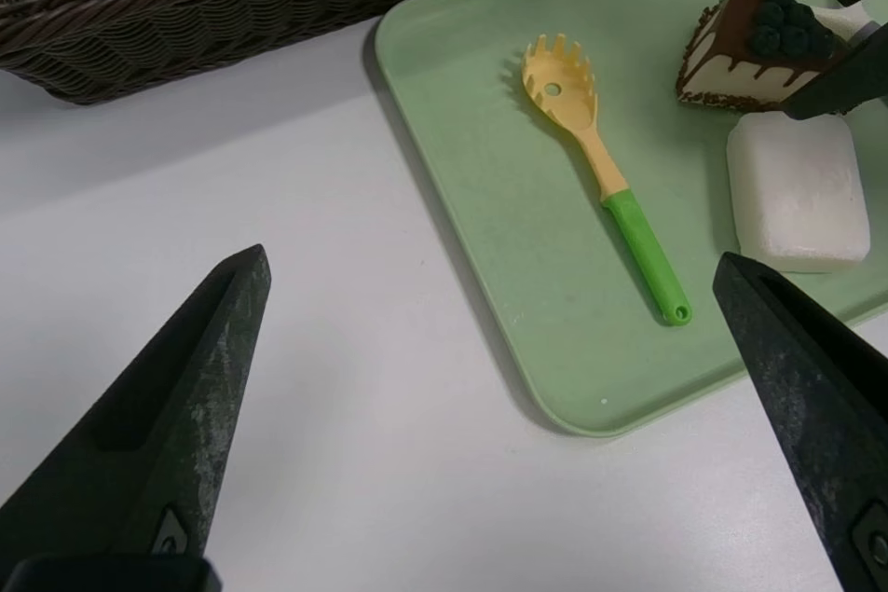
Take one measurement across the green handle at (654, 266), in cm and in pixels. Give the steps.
Real size ≈ 7.5 cm
Endpoints: (615, 194), (685, 324)
Size in pixels = √((685 - 615)² + (324 - 194)²) = 148 px
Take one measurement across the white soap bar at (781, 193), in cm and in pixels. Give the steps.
Real size ≈ 6.3 cm
Endpoints: (733, 199), (860, 185)
Size in pixels = √((860 - 733)² + (199 - 185)²) = 128 px
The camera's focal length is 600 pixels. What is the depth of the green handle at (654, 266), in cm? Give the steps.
Depth = focal length · real size / size in pixels = 600 · 7.5 / 148 = 30.4 cm
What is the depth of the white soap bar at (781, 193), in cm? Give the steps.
Depth = focal length · real size / size in pixels = 600 · 6.3 / 128 = 29.5 cm
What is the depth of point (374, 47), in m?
0.351
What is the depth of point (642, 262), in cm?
30.8
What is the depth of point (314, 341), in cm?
29.9
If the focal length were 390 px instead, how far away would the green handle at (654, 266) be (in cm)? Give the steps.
Depth = focal length · real size / size in pixels = 390 · 7.5 / 148 = 19.8 cm
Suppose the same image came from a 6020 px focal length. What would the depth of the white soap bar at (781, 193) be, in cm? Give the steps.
Depth = focal length · real size / size in pixels = 6020 · 6.3 / 128 = 296.3 cm
